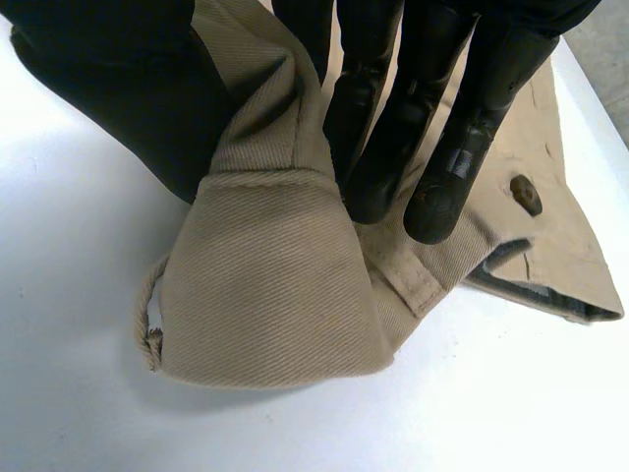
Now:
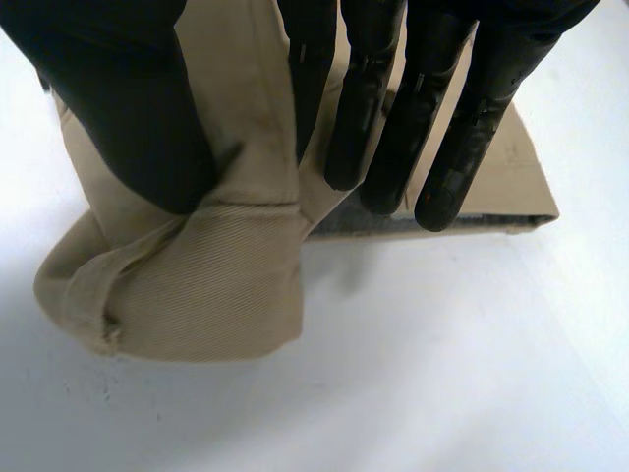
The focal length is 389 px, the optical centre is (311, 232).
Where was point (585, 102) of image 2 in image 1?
[612, 256]
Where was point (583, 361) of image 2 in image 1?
out of view
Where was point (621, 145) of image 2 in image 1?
out of view
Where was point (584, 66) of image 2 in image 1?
[608, 217]
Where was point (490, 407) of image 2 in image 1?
out of view
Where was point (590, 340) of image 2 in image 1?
out of view
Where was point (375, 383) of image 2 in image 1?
out of view
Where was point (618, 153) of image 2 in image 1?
out of view
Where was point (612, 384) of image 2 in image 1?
out of view
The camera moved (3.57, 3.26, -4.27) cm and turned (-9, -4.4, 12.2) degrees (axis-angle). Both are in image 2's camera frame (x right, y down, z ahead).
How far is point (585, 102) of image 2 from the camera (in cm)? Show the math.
In image 1: (612, 256)
Lens distortion: small
With the camera's turn undone = (612, 256) rotated by (9, 4.4, -12.2) degrees = (660, 122)
Disparity in x = 660 - 585 = 75 px
Pixels from centre = 660 - 311 = 349 px
Depth = (focal length * move right - pixels from centre * move ahead) / disparity = (389 * 3.57 - 349 * (-4.27)) / 75 = (1388.73 - (-1490.23)) / 75 = 2878.96 / 75 = 38.4 cm
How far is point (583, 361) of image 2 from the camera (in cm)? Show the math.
In image 1: out of view, so can't triangulate
Estimated depth ≈ 24.2 cm
